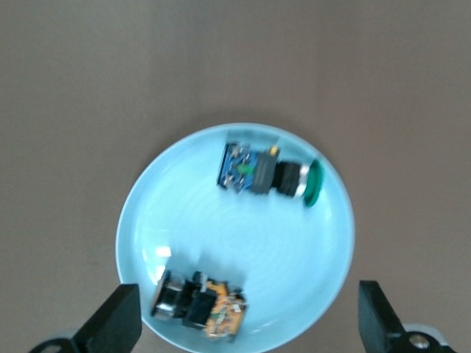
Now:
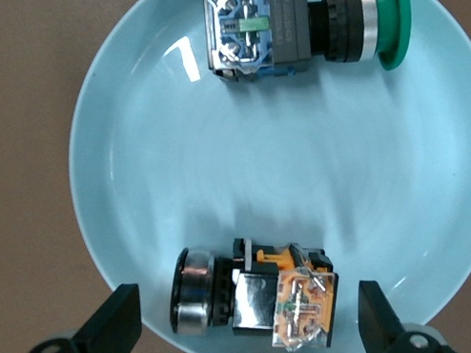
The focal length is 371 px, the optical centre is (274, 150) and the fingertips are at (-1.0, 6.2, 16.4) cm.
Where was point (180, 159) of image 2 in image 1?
[180, 218]
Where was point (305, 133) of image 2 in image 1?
[252, 224]
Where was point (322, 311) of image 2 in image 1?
[235, 323]
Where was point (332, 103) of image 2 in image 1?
[272, 212]
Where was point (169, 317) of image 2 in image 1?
[151, 307]
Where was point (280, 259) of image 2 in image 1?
[218, 289]
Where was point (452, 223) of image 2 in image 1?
[314, 292]
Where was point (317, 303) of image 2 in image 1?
[233, 318]
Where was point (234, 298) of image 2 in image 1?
[190, 305]
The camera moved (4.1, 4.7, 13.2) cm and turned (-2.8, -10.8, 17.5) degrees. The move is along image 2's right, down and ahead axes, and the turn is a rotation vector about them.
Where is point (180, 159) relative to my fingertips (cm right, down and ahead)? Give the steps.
In image 1: (180, 218)
Lens distortion: small
Corrected for the turn = (180, 218) rotated by (2.8, 10.8, -17.5) degrees = (272, 212)
Shift in x = 272 - 180 = 92 px
Pixels from centre = 272 - 274 = -2 px
Depth = (focal length * move right - pixels from centre * move ahead) / shift = (371 * 4.1 - (-2) * 13.2) / 92 = (1521.1 - (-26.4)) / 92 = 1547.5 / 92 = 16.8 cm
Right of the camera = (x - centre x) * depth / focal length = (180 - 274) * 16.8 / 371 = -4.3 cm
Down from the camera = (y - centre y) * depth / focal length = (159 - 150) * 16.8 / 371 = 0.4 cm
From the fingertips = (right, down, depth) - fingertips = (-4.3, 0.4, 16.8) - (-1.0, 6.2, 16.4) = (-3.3, -5.8, 0.4) cm
Would closing now pinch that exact spot? no
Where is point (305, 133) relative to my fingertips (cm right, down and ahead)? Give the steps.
In image 1: (252, 224)
Lens distortion: small
Corrected for the turn = (252, 224) rotated by (2.8, 10.8, -17.5) degrees = (342, 199)
Shift in y = 199 - 133 = 66 px
Pixels from centre = 199 - 150 = 49 px
Depth = (focal length * move down - pixels from centre * move ahead) / shift = (371 * 4.7 - 49 * 13.2) / 66 = (1743.7 - 646.8) / 66 = 1096.9 / 66 = 16.6 cm
Right of the camera = (x - centre x) * depth / focal length = (305 - 274) * 16.6 / 371 = 1.4 cm
Down from the camera = (y - centre y) * depth / focal length = (133 - 150) * 16.6 / 371 = -0.8 cm
From the fingertips = (right, down, depth) - fingertips = (1.4, -0.8, 16.6) - (-1.0, 6.2, 16.4) = (2.4, -7.0, 0.2) cm
Would closing now pinch that exact spot? no
